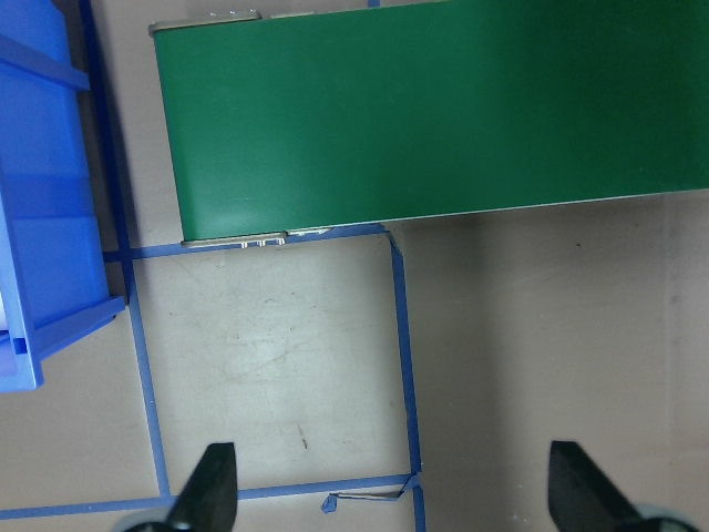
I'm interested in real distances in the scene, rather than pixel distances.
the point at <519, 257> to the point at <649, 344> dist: 5.8 inches
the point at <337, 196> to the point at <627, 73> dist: 8.9 inches
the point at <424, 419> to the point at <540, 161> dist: 9.9 inches
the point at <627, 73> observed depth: 14.5 inches
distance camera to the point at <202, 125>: 14.6 inches
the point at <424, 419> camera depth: 18.8 inches
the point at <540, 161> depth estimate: 14.8 inches
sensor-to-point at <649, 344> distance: 18.4 inches
